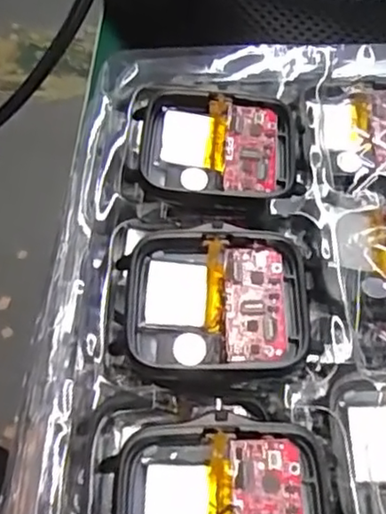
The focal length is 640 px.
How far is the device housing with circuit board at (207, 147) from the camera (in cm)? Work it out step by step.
Edge pixels: (139, 147), (293, 147)
Physical size: about 4.4 cm
Apparent size = 293 - 139 = 154 px
Depth = focal length * physical size / apparent size = 640 * 4.4 / 154 = 18.3 cm
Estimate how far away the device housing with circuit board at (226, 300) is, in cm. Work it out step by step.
Edge pixels: (123, 308), (307, 308)
Physical size: about 4.5 cm
Apparent size = 307 - 123 = 184 px
Depth = focal length * physical size / apparent size = 640 * 4.5 / 184 = 15.7 cm
